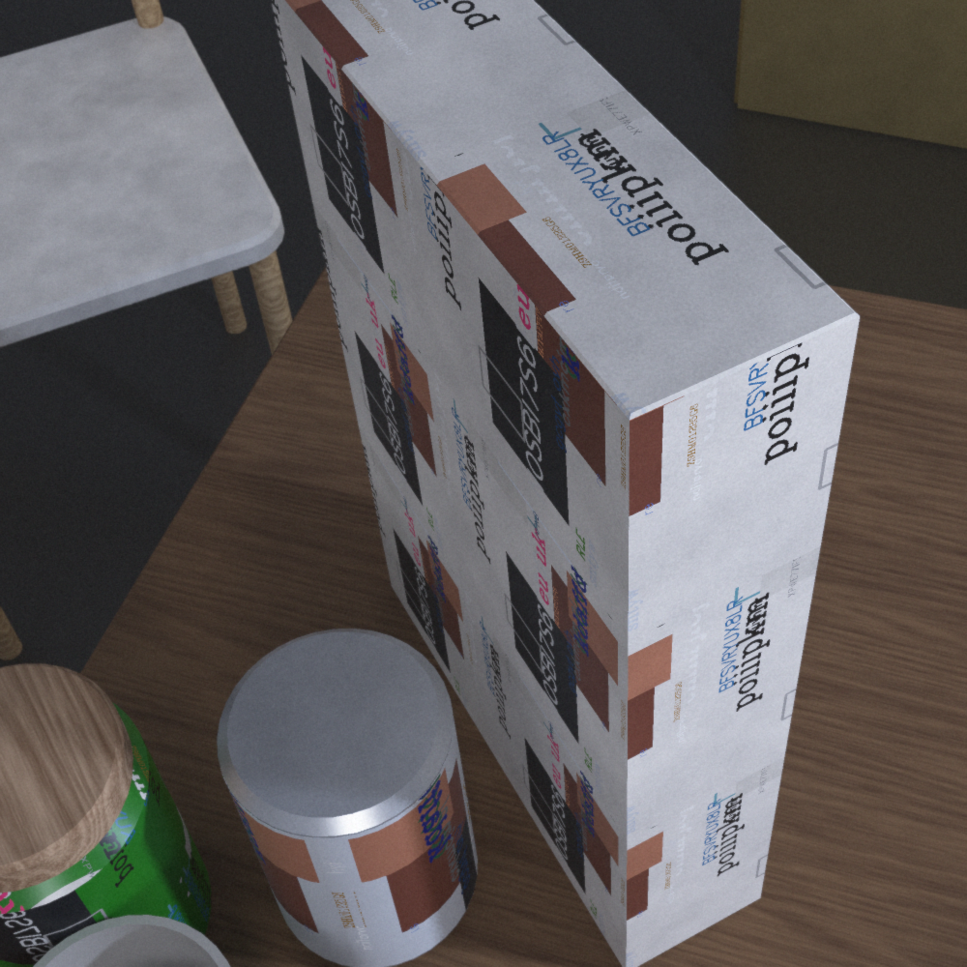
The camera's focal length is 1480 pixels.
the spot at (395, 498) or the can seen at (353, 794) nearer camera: The can seen at (353, 794).
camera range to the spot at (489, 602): 46.9 centimeters.
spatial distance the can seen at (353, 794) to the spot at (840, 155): 182.1 centimeters.
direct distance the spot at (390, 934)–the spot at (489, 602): 12.1 centimeters.
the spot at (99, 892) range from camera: 45.0 centimeters.
